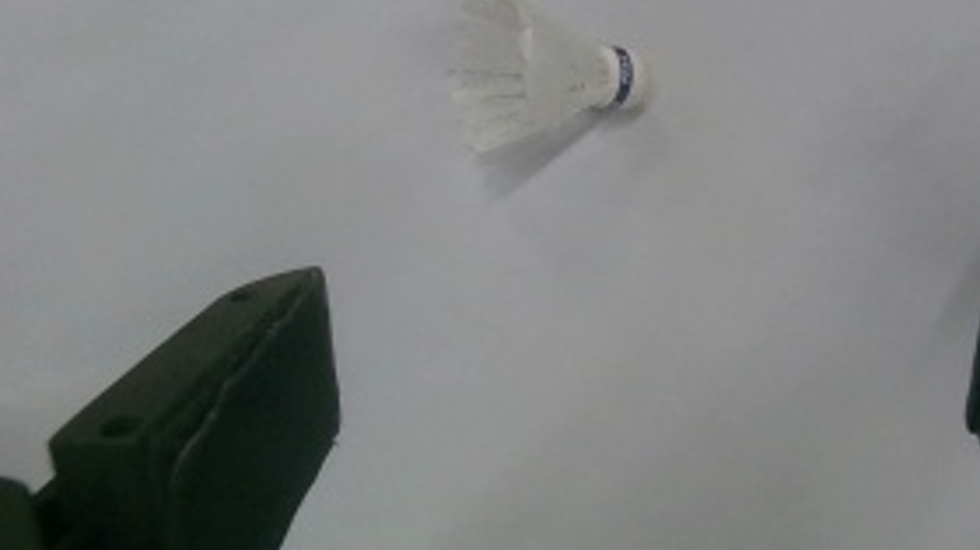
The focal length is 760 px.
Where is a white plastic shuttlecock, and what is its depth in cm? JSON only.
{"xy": [533, 75], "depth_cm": 27.3}
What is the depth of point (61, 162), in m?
0.259
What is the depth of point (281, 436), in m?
0.078
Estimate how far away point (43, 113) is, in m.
0.264
